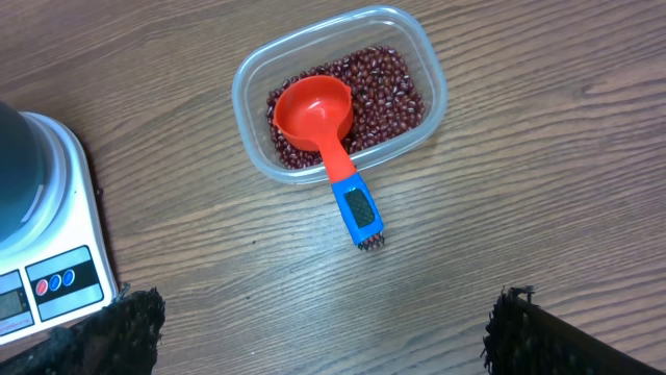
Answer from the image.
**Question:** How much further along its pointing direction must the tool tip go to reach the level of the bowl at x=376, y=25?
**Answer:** 23.1 cm

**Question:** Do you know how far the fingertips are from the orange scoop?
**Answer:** 22.5 cm

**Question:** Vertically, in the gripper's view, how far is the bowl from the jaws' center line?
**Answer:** up 7.6 cm

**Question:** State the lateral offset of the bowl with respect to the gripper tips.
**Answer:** right 3.6 cm

